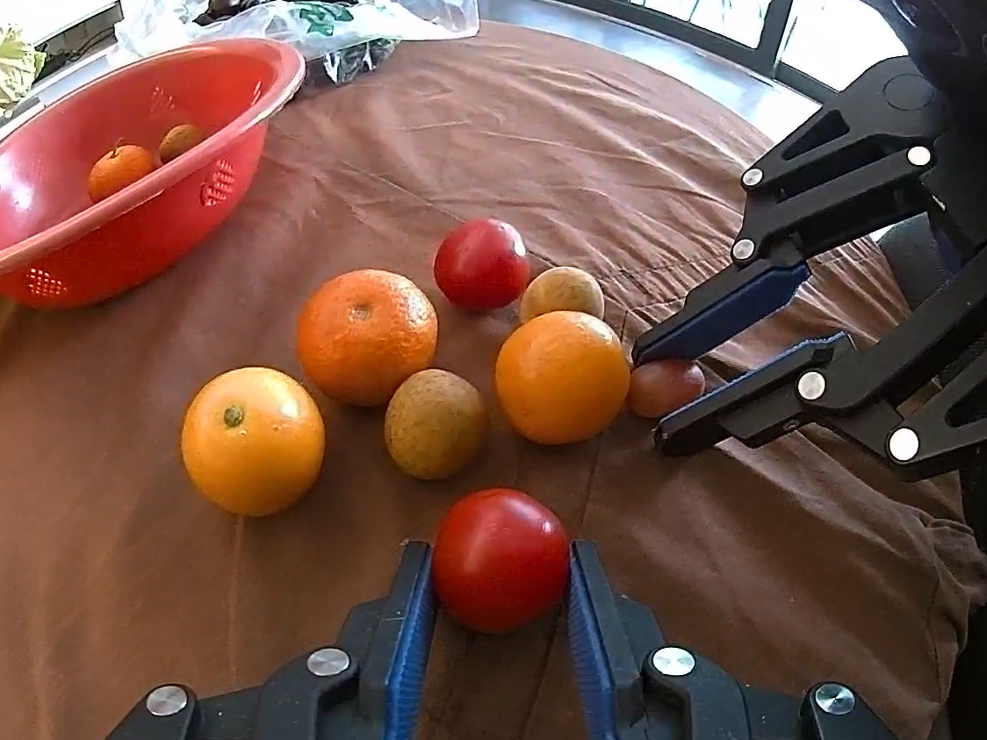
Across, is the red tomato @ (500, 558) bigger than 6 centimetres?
no
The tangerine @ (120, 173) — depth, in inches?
8
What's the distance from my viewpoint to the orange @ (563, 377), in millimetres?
133
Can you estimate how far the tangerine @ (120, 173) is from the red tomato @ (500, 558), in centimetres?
25
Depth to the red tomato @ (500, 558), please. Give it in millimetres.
105
